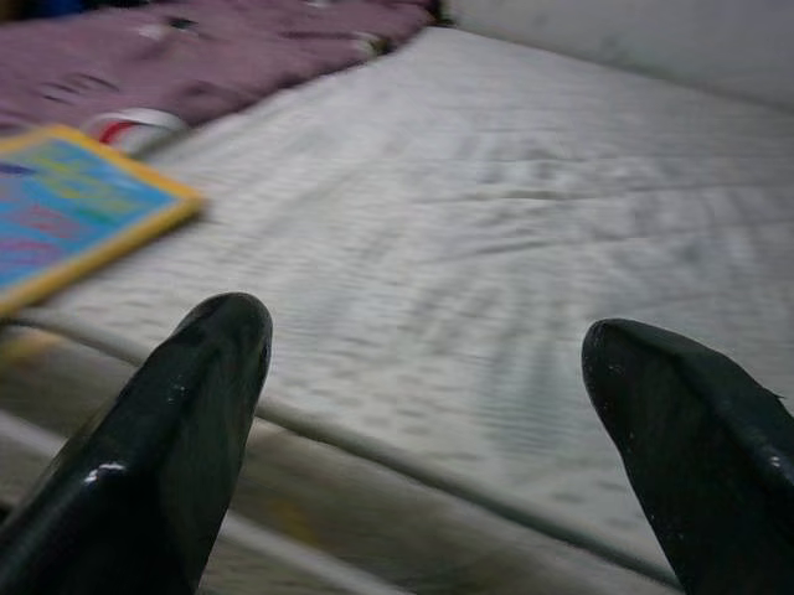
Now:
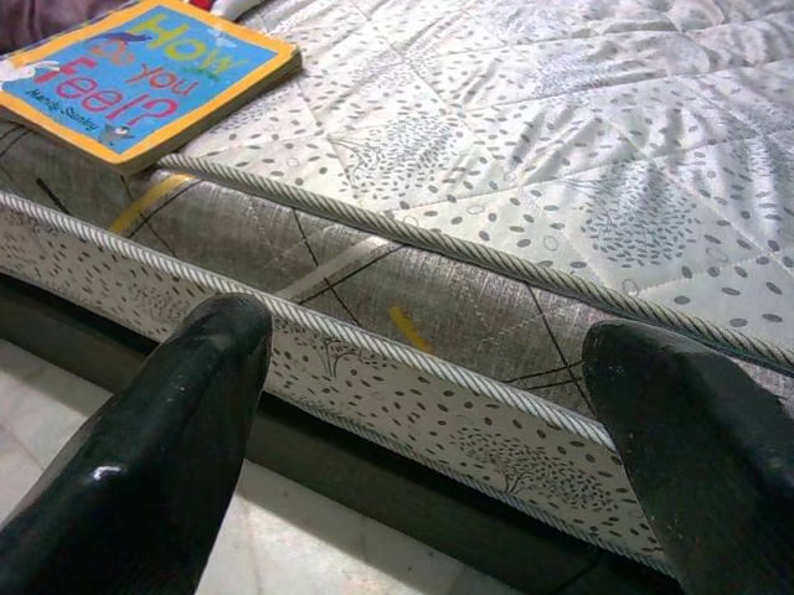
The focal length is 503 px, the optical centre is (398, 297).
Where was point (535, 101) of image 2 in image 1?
[435, 264]
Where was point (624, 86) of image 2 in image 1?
[513, 254]
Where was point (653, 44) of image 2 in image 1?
[540, 213]
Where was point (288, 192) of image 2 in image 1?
hidden
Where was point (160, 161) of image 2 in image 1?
[20, 316]
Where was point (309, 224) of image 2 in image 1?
hidden
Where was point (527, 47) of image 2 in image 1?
[431, 207]
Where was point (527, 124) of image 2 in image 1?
[426, 290]
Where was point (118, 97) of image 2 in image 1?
out of view
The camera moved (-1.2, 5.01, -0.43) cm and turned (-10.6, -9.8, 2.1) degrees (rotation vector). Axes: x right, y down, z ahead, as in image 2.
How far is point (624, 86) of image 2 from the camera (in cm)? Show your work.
Same point in image 1: (513, 254)
Lens distortion: small
With the camera's turn undone = (513, 254) rotated by (10.6, 9.8, -2.1) degrees = (611, 146)
Disparity in y = 146 - 86 = 60 px
Pixels from centre = 146 - 297 = -151 px
Depth = (focal length × move down - pixels from centre × move ahead) / disparity = (503 × 5.01 - (-151) × (-0.43)) / 60 = (2520.03 - 64.93) / 60 = 2455.1 / 60 = 40.9 cm
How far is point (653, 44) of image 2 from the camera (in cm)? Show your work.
Same point in image 1: (540, 213)
Lens distortion: small
With the camera's turn undone = (540, 213) rotated by (10.6, 9.8, -2.1) degrees = (644, 96)
Disparity in y = 96 - 44 = 52 px
Pixels from centre = 96 - 297 = -201 px
Depth = (focal length × move down - pixels from centre × move ahead) / disparity = (503 × 5.01 - (-201) × (-0.43)) / 52 = (2520.03 - 86.43) / 52 = 2433.6 / 52 = 46.8 cm
